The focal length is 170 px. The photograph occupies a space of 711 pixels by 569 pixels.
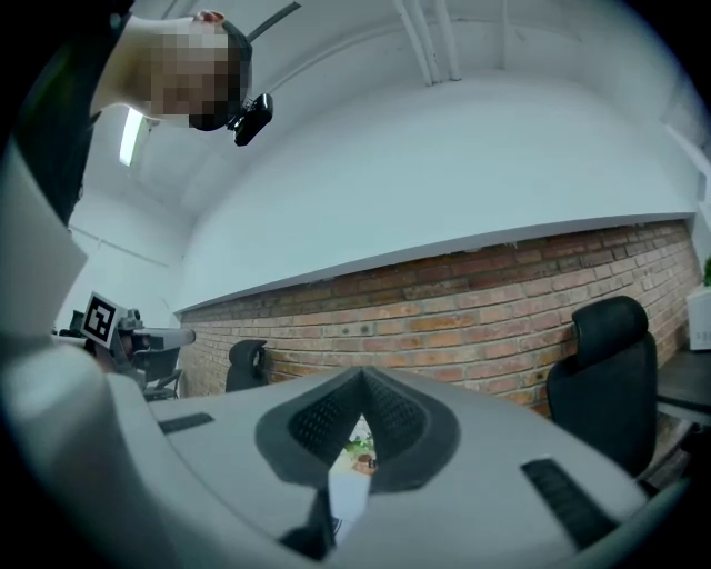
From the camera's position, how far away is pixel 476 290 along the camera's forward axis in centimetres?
51.7

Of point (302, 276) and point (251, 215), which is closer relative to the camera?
point (302, 276)

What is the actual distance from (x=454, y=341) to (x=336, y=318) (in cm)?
46.9

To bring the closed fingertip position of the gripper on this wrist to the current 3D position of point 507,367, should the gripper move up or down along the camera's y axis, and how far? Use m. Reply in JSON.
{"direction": "down", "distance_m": 0.223}

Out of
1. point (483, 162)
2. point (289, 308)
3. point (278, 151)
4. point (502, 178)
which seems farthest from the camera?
point (278, 151)

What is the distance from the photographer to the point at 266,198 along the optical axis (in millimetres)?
983

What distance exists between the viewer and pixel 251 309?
0.961 meters

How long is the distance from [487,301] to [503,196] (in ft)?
1.187

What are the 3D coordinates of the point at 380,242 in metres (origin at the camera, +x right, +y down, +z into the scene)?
(0.061, -0.133, 0.549)

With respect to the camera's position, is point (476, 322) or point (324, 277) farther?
point (324, 277)

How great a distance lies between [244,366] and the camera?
62.0cm

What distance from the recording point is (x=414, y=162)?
592mm

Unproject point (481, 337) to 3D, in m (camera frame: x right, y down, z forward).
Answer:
(0.394, 0.182, 0.471)

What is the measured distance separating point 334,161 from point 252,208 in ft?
2.270

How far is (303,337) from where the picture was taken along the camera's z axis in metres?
0.741

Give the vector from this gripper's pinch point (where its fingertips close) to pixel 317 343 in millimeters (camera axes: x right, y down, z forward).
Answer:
(-193, 220, 596)

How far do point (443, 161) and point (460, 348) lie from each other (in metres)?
0.701

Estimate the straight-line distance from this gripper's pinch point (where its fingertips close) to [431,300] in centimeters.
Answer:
53.0

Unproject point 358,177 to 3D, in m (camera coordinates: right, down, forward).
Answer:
(-0.019, -0.479, 0.688)

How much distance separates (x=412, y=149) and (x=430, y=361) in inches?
34.37

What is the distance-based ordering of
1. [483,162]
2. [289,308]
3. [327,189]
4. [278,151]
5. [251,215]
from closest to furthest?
[483,162] < [327,189] < [289,308] < [251,215] < [278,151]

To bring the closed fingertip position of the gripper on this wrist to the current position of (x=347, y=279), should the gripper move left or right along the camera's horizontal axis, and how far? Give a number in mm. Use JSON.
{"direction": "left", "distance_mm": 60}

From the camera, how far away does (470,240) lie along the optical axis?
46.2 centimetres

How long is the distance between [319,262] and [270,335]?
0.538m

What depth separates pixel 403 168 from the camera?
0.604 meters

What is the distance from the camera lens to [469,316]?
19.88 inches
